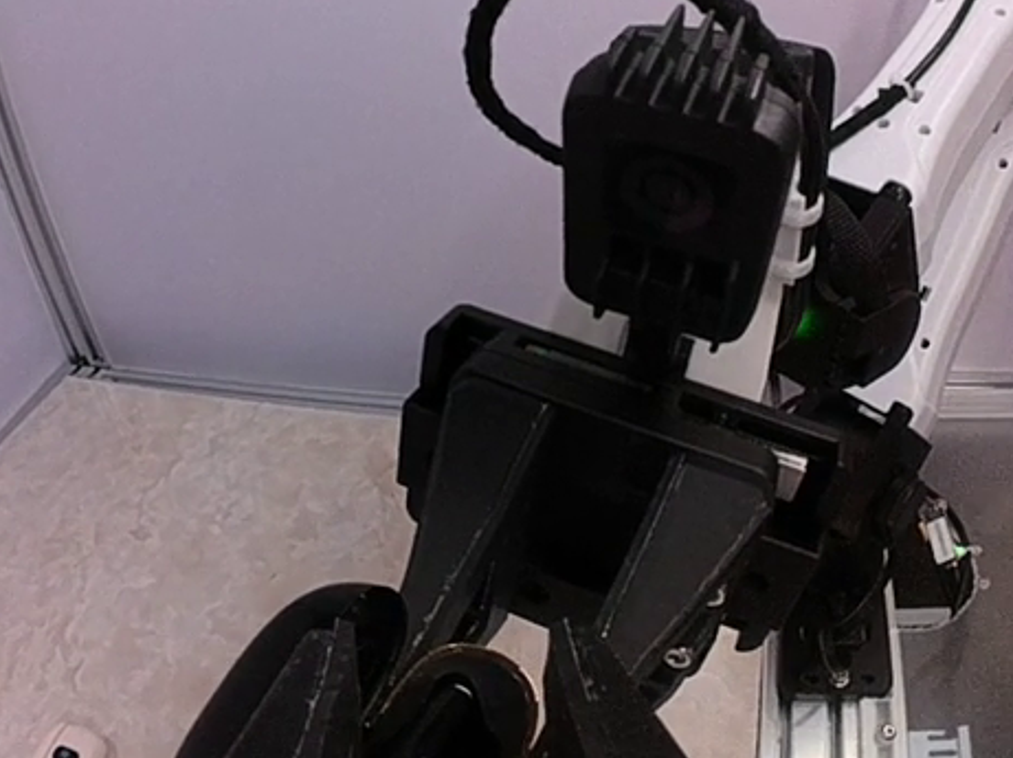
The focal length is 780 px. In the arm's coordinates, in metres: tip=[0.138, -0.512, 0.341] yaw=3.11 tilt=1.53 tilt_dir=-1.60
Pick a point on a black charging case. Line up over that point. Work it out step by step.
Black charging case: at (449, 723)
Spot straight below the gripper: (457, 691)
Offset right in the image ≈ -0.002 m
Offset up in the image ≈ -0.003 m
Image right, in the arm's axes = (cos(yaw), sin(yaw)) = (cos(3.11), sin(3.11)) = (-1.000, 0.032)
Image up, in the arm's axes = (-sin(yaw), cos(yaw)) = (-0.032, -1.000)
Move = offset right × image right + offset up × image up = -0.002 × (-1.000, 0.032) + (-0.003) × (-0.032, -1.000) = (0.002, 0.003) m
Goal = tip + move = (0.138, -0.512) + (0.002, 0.003) = (0.140, -0.509) m
Distance to move = √(0.002² + 0.003²) = 0.004 m
Already lined up (within 0.02 m)? 0.004 < 0.02, so yes
